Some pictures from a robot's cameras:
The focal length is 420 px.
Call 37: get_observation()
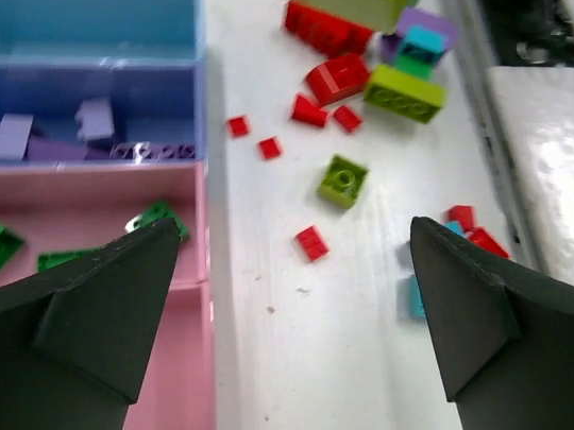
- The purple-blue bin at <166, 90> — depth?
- Around 30.5 cm
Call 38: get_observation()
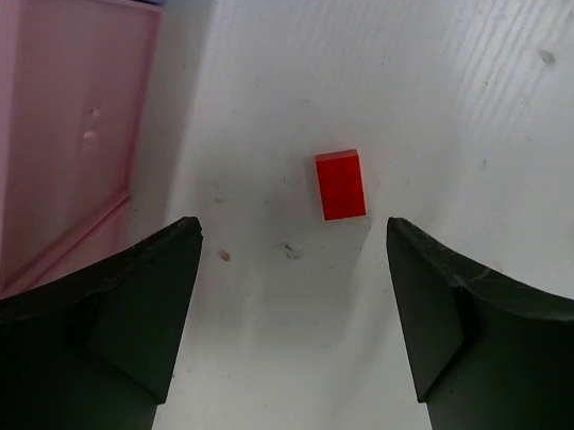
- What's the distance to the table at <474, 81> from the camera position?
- Around 14.9 cm
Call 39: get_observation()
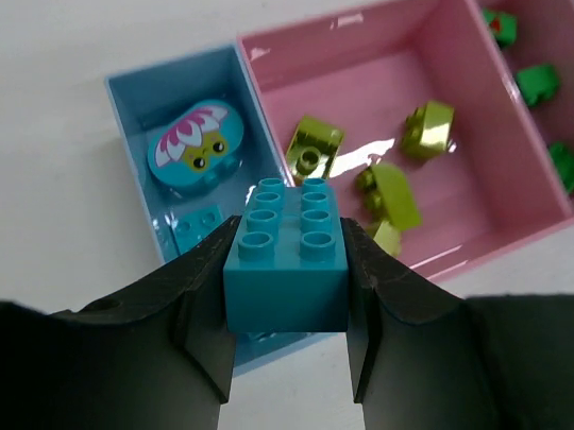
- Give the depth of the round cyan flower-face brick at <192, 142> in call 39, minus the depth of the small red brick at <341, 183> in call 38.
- 9.9 cm
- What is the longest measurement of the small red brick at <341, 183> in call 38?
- Around 2.5 cm
